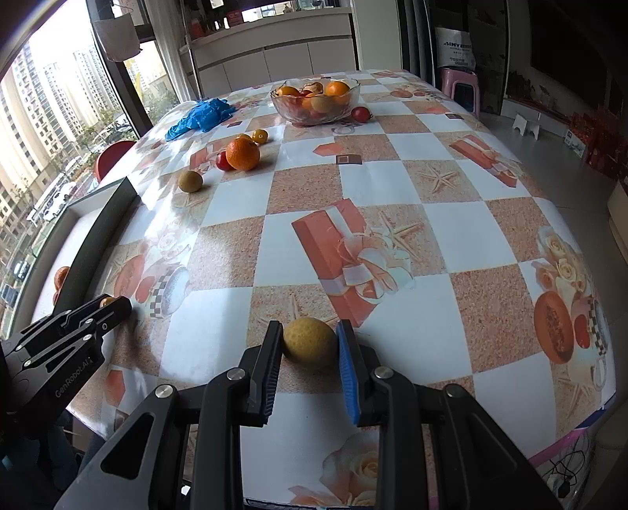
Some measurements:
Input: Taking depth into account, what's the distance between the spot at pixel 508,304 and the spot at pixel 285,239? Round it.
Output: 6 inches
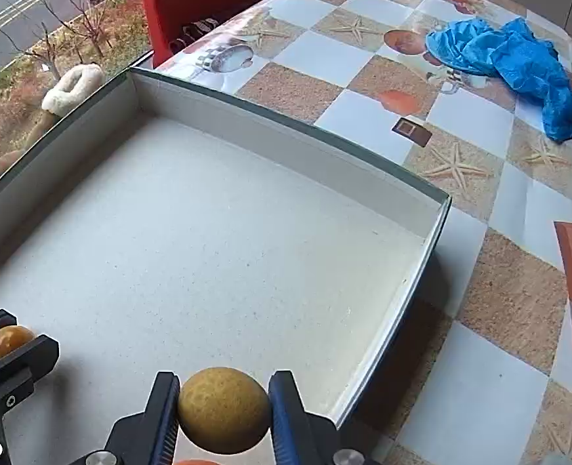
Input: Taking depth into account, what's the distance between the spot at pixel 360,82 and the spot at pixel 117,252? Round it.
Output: 8 inches
